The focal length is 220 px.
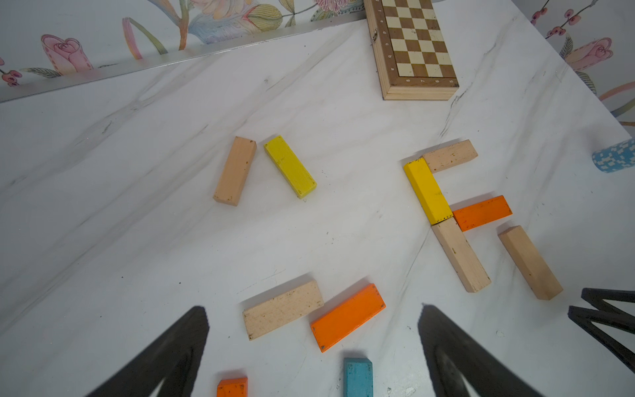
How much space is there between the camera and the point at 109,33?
0.331 meters

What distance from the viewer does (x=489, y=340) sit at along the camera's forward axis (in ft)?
0.912

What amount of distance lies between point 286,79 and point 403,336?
0.385 meters

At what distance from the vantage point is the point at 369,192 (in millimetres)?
323

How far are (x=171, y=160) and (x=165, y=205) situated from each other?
2.37 inches

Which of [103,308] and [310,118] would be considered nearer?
[103,308]

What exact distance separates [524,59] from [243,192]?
1.940ft

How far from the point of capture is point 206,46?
15.43 inches

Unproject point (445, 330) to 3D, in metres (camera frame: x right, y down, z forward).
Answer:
(0.047, 0.046, 0.079)

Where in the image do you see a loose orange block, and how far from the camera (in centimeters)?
(347, 316), 25.7 centimeters

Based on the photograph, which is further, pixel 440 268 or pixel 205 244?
pixel 440 268

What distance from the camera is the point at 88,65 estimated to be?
1.154ft

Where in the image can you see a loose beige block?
(283, 309)

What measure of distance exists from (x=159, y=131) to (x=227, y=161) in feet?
0.375

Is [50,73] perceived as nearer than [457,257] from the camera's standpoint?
No

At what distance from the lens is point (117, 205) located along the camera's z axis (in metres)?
0.282

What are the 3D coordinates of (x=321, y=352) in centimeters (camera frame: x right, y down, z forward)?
(0.9, 17.1, 25.5)

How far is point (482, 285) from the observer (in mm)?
283

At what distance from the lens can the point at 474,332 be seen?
279mm
